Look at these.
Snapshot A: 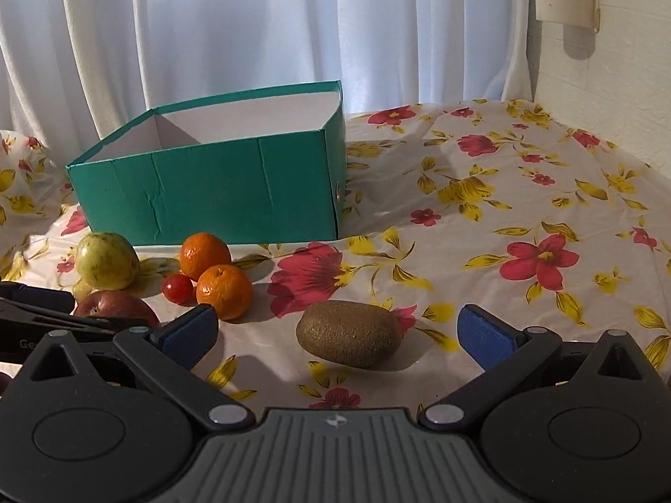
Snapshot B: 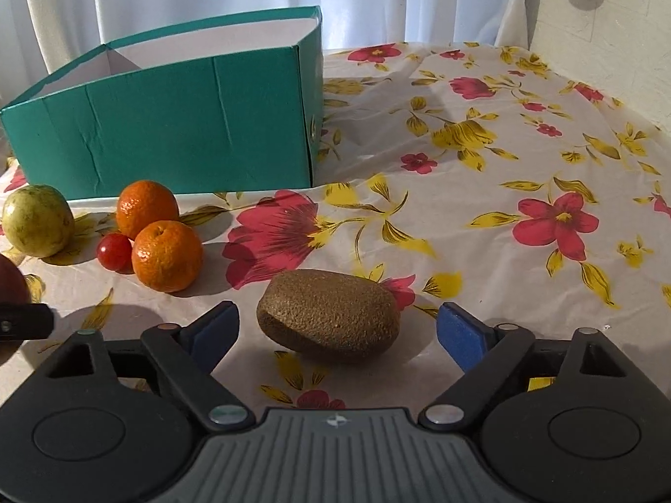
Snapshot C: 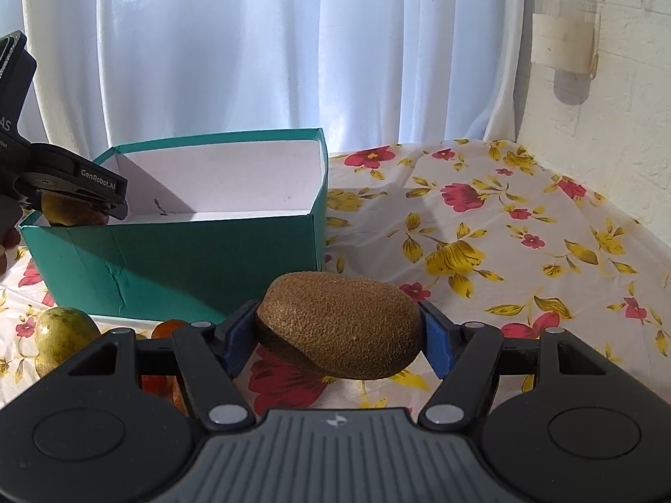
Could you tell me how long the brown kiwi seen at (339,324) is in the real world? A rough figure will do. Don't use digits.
Two inches.
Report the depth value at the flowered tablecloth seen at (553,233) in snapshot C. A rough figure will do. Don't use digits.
Sixteen inches.
